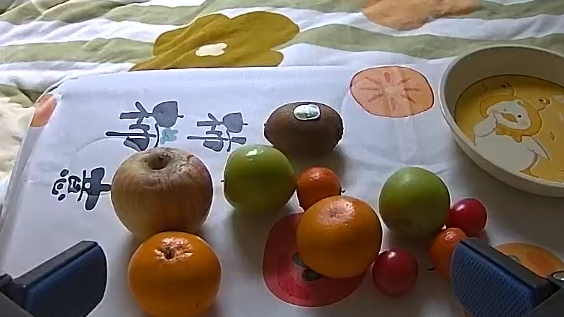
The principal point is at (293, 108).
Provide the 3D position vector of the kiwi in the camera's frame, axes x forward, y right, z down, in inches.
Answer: (17.1, 0.9, 0.2)
